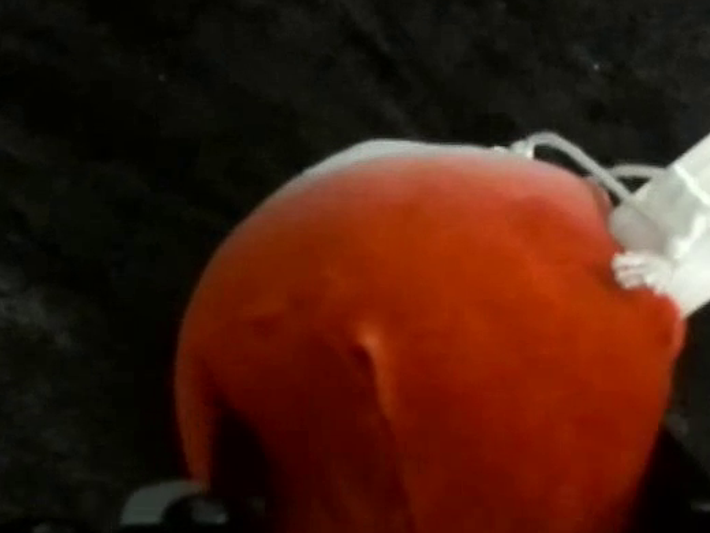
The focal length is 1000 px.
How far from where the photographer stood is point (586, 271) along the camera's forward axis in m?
0.142

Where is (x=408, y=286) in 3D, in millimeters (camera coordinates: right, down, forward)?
(7, 3, 138)

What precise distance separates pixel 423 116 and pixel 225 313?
6.9 centimetres

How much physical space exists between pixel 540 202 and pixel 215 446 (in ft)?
0.193

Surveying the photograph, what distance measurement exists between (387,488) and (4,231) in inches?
3.89

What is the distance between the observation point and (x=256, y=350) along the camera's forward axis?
14.3 cm

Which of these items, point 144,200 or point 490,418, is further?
point 144,200

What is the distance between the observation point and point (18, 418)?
0.635 feet

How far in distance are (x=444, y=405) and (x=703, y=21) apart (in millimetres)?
105

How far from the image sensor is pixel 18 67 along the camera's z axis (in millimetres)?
190

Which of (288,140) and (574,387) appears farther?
(288,140)

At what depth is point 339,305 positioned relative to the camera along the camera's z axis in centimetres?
13.8

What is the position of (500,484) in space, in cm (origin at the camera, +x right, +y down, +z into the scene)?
(2.0, 3.0, 13.8)

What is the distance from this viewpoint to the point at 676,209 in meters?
0.143

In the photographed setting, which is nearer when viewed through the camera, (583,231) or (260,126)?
(583,231)

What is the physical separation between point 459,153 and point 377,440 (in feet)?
0.152

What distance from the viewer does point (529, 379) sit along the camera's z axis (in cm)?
13.7

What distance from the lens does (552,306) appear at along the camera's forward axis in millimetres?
139

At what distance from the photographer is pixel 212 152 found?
19.4 cm

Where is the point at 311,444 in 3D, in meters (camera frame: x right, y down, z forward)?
(-0.006, 0.025, 0.141)

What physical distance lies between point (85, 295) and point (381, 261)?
0.079m
